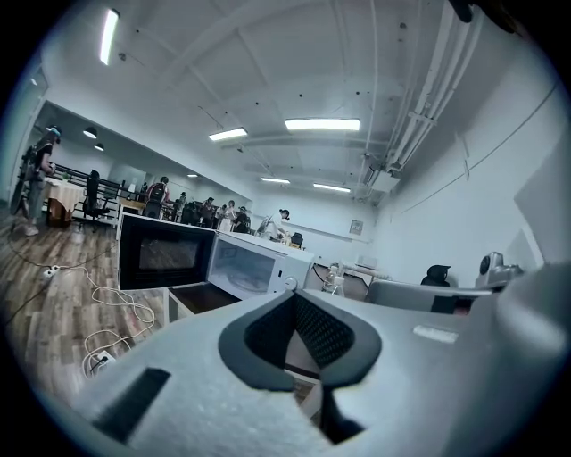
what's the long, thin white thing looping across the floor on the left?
a power cable
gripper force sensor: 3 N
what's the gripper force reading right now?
3 N
I'd like to know which is nearer the camera: point <291, 156> or point <292, 110>.
point <292, 110>
which is deeper the microwave seen at <260, 267> or point <304, 285>
microwave seen at <260, 267>
Depth of point <320, 144> from the viewer, in feet? A rough figure will do. Leave out the unit.
11
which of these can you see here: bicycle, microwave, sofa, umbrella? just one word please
microwave
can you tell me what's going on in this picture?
a gripper is in front of a white microwave with its door open, in a big white room with a wood-look floor and people standing in the background.
Quick one: depth of point <328, 114>, in feet? A rough figure will do. Leave out the unit.
8
